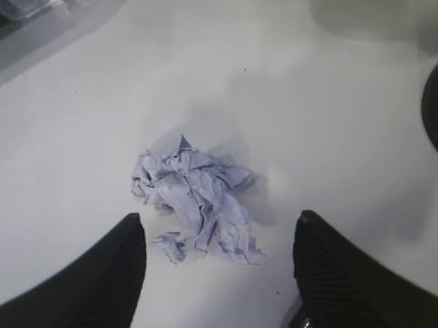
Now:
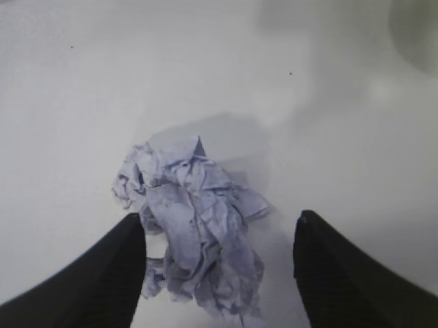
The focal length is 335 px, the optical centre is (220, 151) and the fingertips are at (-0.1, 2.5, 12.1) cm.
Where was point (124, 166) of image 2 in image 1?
[135, 171]
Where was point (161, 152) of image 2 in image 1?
[155, 151]
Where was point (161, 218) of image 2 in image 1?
[168, 198]
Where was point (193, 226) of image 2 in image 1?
[190, 196]
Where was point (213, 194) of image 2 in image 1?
[198, 171]
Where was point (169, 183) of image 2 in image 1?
[169, 173]
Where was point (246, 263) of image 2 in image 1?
[235, 213]
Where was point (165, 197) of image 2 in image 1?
[167, 182]
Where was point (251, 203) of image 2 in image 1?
[237, 174]
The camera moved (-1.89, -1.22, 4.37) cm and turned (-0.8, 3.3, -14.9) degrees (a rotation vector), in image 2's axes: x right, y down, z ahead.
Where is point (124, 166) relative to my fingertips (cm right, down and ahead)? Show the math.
Same point in image 1: (135, 171)
Lens distortion: small
Corrected for the turn = (135, 171) rotated by (0.8, -3.3, 14.9) degrees = (113, 141)
Shift in y = 141 - 166 = -25 px
Pixels from centre = 141 - 151 = -10 px
Depth = (focal length × move down - pixels from centre × move ahead) / shift = (335 × (-1.22) - (-10) × 4.37) / (-25) = (-408.7 - (-43.7)) / (-25) = -365 / (-25) = 14.6 cm
Right of the camera = (x - centre x) × depth / focal length = (124 - 220) × 14.6 / 335 = -4.2 cm
Down from the camera = (y - centre y) × depth / focal length = (166 - 151) × 14.6 / 335 = 0.7 cm
Offset = (right, down, depth) - fingertips = (-4.2, 0.7, 14.6) - (-0.1, 2.5, 12.1) = (-4.1, -1.8, 2.5) cm
Between the fingers? no
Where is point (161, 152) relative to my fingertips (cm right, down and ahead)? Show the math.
Same point in image 1: (155, 151)
Lens distortion: small
Corrected for the turn = (155, 151) rotated by (0.8, -3.3, 14.9) degrees = (138, 127)
Shift in y = 127 - 152 = -25 px
Pixels from centre = 127 - 151 = -24 px
Depth = (focal length × move down - pixels from centre × move ahead) / shift = (335 × (-1.22) - (-24) × 4.37) / (-25) = (-408.7 - (-104.88)) / (-25) = -303.82 / (-25) = 12.2 cm
Right of the camera = (x - centre x) × depth / focal length = (161 - 220) × 12.2 / 335 = -2.1 cm
Down from the camera = (y - centre y) × depth / focal length = (152 - 151) × 12.2 / 335 = 0.0 cm
Offset = (right, down, depth) - fingertips = (-2.1, 0.0, 12.2) - (-0.1, 2.5, 12.1) = (-2.0, -2.5, 0.1) cm
Between the fingers? no
